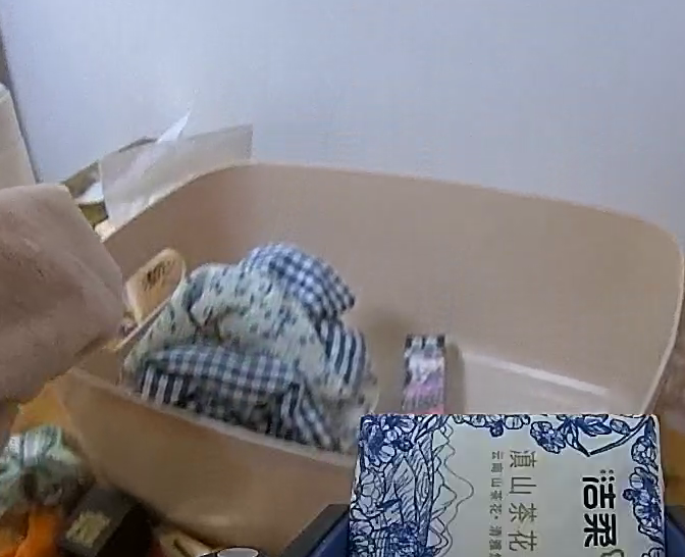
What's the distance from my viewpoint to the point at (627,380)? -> 0.389 meters
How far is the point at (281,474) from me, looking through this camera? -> 0.267 meters
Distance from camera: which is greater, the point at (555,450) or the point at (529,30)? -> the point at (529,30)
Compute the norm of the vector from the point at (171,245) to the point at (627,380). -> 0.275 meters
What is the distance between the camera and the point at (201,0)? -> 0.585 meters
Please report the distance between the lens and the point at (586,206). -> 0.369 meters
